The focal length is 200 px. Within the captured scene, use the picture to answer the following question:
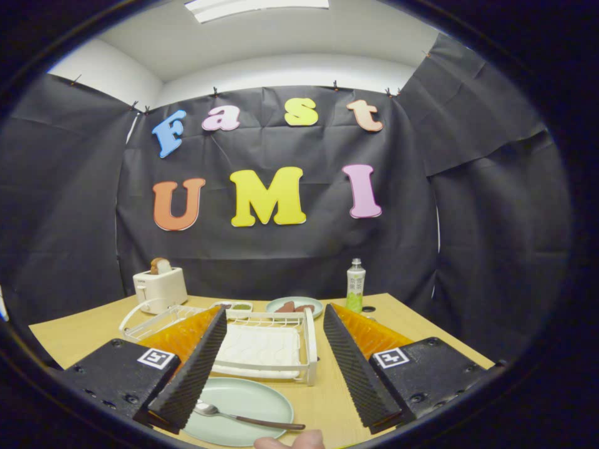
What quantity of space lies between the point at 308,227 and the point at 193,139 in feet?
2.84

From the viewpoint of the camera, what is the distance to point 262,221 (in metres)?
0.93

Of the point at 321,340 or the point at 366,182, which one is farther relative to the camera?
the point at 366,182

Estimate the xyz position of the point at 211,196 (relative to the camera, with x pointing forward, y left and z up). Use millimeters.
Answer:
(920, 429, 161)

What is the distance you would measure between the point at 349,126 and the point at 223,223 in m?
0.94

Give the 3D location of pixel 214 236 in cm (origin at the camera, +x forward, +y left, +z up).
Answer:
(90.4, 40.3, -6.3)

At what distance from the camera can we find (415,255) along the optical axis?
3.047ft

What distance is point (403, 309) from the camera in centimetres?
56.5

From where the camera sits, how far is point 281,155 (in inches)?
38.41

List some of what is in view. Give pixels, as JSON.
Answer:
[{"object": "white wire dish rack", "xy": [262, 343]}, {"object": "table", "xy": [77, 334]}]

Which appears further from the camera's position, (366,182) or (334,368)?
(366,182)

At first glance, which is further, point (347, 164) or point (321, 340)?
point (347, 164)

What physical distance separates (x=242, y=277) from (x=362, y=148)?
99.4cm

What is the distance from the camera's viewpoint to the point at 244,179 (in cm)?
94.5

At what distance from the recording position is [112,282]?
0.72m

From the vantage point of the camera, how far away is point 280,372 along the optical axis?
0.27 m

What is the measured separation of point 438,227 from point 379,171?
0.49 metres

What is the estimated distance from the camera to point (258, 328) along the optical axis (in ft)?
1.56
